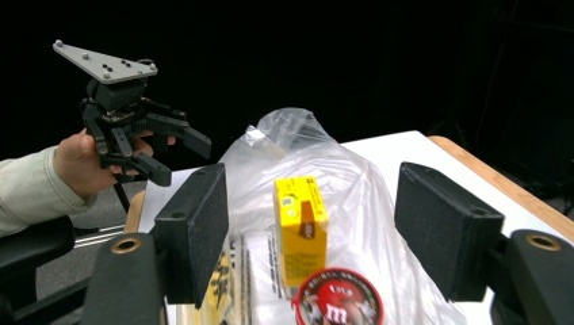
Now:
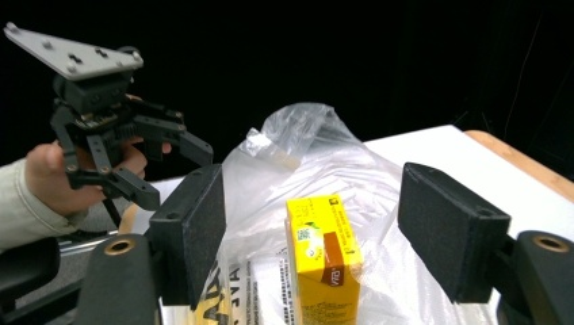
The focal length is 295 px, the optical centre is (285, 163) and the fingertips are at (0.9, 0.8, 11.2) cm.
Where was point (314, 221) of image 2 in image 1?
[295, 193]
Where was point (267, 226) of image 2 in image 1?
[258, 205]
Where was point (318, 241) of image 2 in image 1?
[297, 206]
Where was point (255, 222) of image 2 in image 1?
[248, 202]
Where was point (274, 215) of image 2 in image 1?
[264, 197]
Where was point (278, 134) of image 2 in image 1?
[270, 130]
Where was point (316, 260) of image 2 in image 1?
[294, 218]
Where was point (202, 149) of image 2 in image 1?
[203, 141]
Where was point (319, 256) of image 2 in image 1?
[297, 215]
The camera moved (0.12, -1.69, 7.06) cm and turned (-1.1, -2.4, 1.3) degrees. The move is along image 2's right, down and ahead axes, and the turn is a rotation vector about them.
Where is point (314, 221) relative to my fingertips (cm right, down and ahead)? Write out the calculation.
In image 1: (295, 193)
Lens distortion: small
With the camera's turn undone = (295, 193) rotated by (1.1, 2.4, -1.3) degrees = (308, 187)
Disparity in y = 187 - 221 = -34 px
Pixels from centre = 187 - 163 = 24 px
Depth = (focal length · move down - pixels from centre · move ahead) / disparity = (295 · (-1.69) - 24 · 7.06) / (-34) = (-498.55 - 169.44) / (-34) = -667.99 / (-34) = 19.6 cm
Right of the camera = (x - centre x) · depth / focal length = (314 - 285) · 19.6 / 295 = 1.9 cm
Down from the camera = (y - centre y) · depth / focal length = (221 - 163) · 19.6 / 295 = 3.9 cm
From the fingertips = (right, down, depth) - fingertips = (1.9, 3.9, 19.6) - (0.9, 0.8, 11.2) = (1.0, 3.1, 8.4) cm
Is that point where the fingertips would close? no
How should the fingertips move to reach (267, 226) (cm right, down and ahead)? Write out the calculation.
In image 1: (258, 205)
Lens distortion: small
With the camera's turn undone = (258, 205) rotated by (1.1, 2.4, -1.3) degrees = (271, 200)
Disparity in y = 200 - 226 = -26 px
Pixels from centre = 200 - 163 = 37 px
Depth = (focal length · move down - pixels from centre · move ahead) / disparity = (295 · (-1.69) - 37 · 7.06) / (-26) = (-498.55 - 261.22) / (-26) = -759.77 / (-26) = 29.2 cm
Right of the camera = (x - centre x) · depth / focal length = (267 - 285) · 29.2 / 295 = -1.8 cm
Down from the camera = (y - centre y) · depth / focal length = (226 - 163) · 29.2 / 295 = 6.2 cm
From the fingertips = (right, down, depth) - fingertips = (-1.8, 6.2, 29.2) - (0.9, 0.8, 11.2) = (-2.7, 5.4, 18.0) cm
Is that point where the fingertips would close? no
